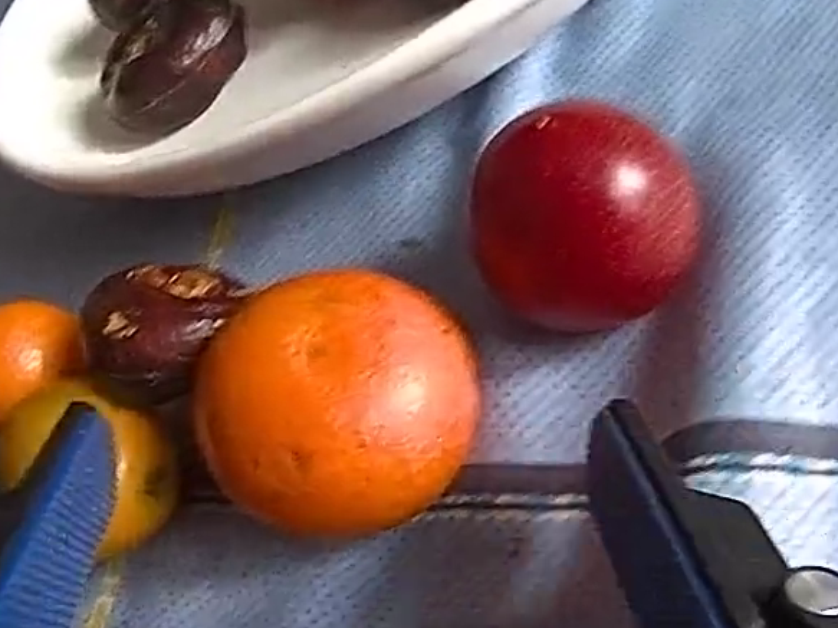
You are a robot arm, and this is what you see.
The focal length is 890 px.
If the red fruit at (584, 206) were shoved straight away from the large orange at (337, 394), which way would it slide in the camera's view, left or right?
right
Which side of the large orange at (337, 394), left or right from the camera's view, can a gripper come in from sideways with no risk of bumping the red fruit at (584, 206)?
left
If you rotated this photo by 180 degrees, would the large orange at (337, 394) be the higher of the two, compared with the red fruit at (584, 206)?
yes
